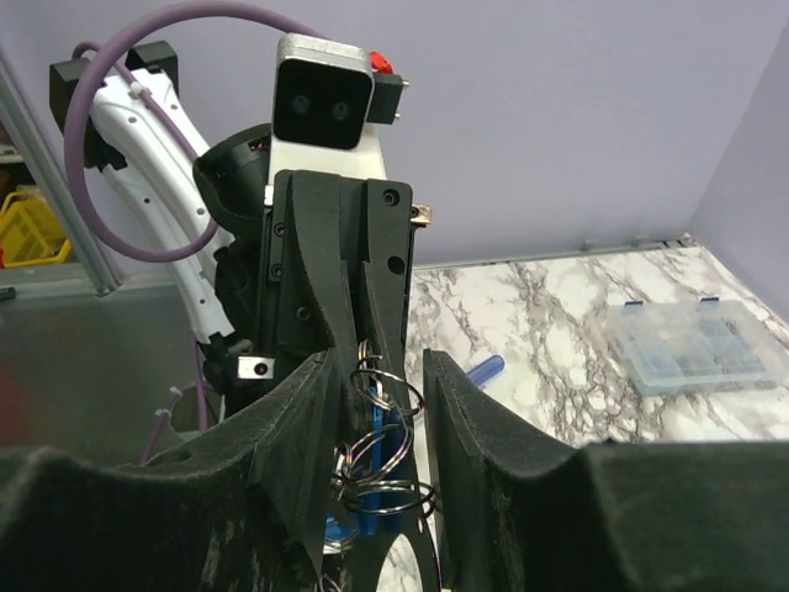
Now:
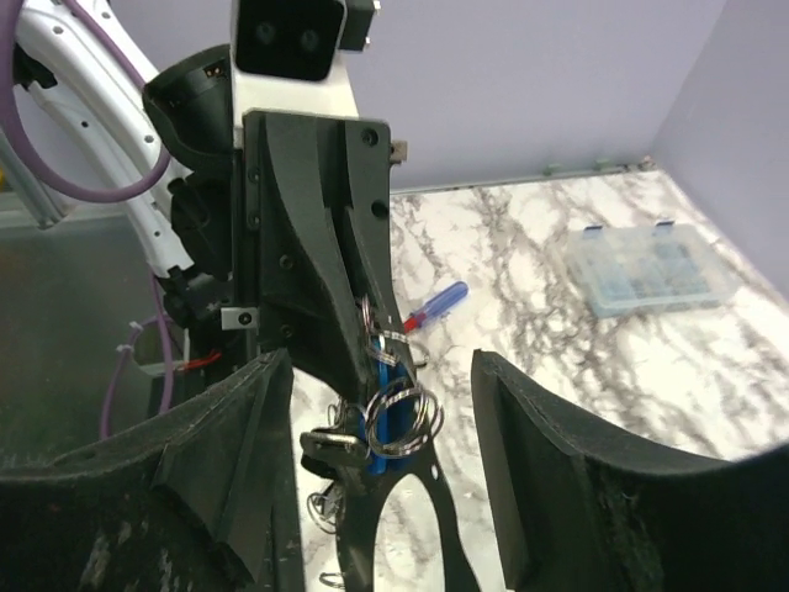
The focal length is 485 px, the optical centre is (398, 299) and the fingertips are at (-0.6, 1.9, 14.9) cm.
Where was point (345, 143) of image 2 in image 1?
[367, 202]
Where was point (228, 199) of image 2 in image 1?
[259, 255]
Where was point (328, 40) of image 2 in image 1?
[358, 111]
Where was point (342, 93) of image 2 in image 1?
[371, 160]
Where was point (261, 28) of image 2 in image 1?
[297, 100]
